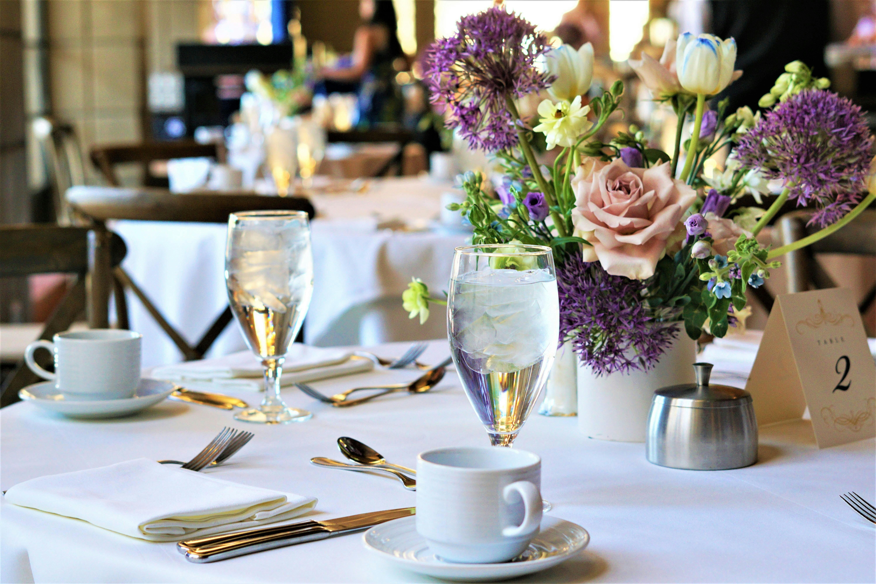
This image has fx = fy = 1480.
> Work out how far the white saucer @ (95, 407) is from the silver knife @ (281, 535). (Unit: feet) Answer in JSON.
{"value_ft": 1.2}
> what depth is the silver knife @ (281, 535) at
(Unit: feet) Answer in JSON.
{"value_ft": 3.4}
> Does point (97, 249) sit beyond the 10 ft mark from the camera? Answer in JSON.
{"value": false}
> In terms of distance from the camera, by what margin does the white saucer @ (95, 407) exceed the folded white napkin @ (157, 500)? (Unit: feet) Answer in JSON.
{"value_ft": 0.9}
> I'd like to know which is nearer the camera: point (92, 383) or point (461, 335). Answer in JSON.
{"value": "point (461, 335)"}
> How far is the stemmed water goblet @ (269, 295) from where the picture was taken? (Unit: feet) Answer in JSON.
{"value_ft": 4.4}
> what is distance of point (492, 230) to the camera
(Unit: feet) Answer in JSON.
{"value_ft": 4.1}
